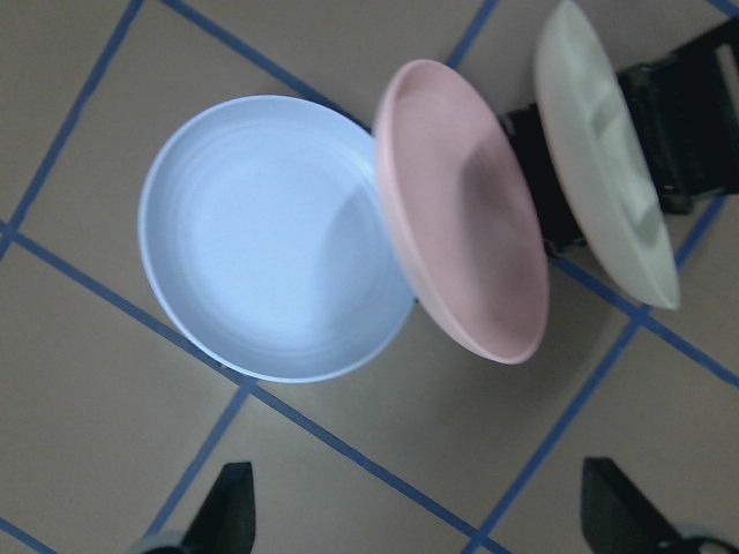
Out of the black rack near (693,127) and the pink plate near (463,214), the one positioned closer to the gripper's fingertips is the pink plate.
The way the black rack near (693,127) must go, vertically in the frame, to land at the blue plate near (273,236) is down.
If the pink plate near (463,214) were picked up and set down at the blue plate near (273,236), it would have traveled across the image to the left.
